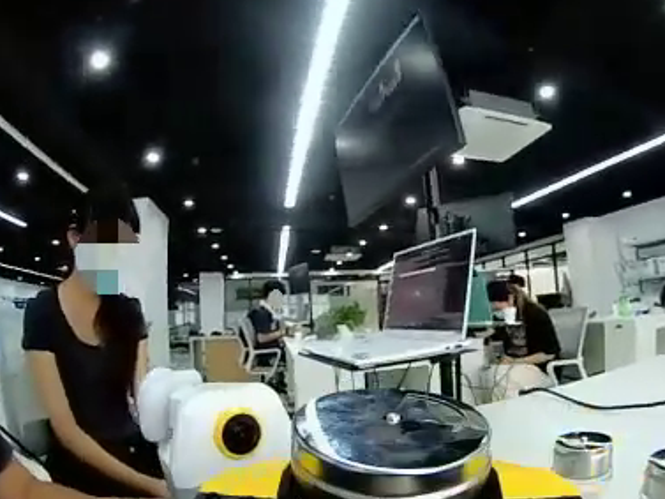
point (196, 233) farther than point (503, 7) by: 14.1 ft
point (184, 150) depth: 13.2 ft
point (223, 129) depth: 12.2 ft
